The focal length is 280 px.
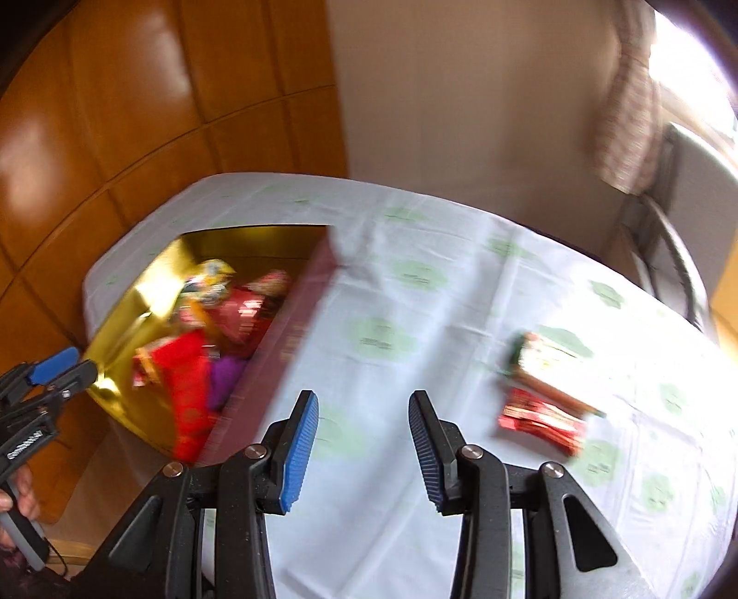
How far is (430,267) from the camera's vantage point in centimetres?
31.5

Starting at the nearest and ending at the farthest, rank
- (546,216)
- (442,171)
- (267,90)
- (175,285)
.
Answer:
(175,285), (267,90), (546,216), (442,171)

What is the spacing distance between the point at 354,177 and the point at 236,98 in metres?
0.875

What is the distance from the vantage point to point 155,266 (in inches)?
13.25

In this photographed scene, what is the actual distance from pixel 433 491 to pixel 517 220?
4.503 ft

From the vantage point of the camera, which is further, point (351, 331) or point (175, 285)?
point (175, 285)

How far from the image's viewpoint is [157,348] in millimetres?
225

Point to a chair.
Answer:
[669, 258]

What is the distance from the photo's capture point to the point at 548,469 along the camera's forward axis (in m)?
0.062

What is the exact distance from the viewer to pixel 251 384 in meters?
0.187

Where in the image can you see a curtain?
(632, 115)

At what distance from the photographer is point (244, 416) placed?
184 mm

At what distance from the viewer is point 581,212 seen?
88.4 cm

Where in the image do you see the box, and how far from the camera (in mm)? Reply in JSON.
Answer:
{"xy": [285, 332], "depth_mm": 227}

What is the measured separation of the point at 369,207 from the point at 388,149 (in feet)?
3.565

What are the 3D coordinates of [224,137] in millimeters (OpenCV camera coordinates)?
(-492, -660, 769)

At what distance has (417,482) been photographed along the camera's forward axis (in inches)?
6.93

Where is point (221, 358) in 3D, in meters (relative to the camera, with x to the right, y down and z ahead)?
(-0.123, 0.032, 0.225)

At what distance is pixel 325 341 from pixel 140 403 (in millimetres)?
227

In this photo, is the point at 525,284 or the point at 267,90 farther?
the point at 267,90
